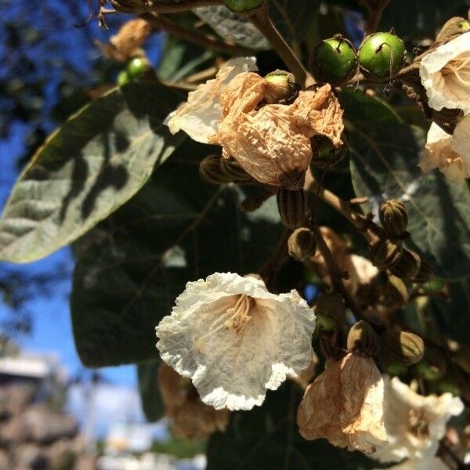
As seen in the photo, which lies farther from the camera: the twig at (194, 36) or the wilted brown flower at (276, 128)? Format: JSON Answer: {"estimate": "twig"}
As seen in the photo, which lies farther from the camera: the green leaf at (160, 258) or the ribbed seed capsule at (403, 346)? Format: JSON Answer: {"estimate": "green leaf"}
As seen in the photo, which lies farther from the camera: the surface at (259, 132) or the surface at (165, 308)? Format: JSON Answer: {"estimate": "surface at (165, 308)"}
